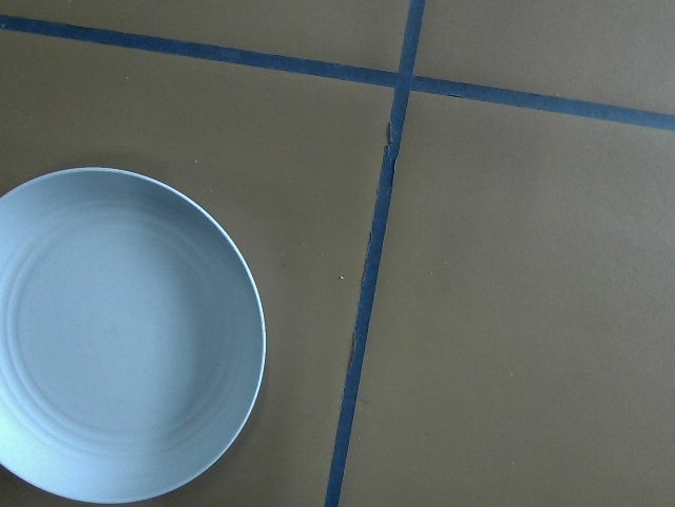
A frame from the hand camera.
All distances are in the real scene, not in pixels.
est. distance the point at (72, 350) to the point at (273, 442): 15.9cm
camera range to the point at (70, 163): 34.8cm
depth of the point at (290, 390): 35.2cm
Euclidean distance the point at (407, 224) to the point at (496, 290): 7.8cm
distance camera to the point at (496, 290): 34.1cm
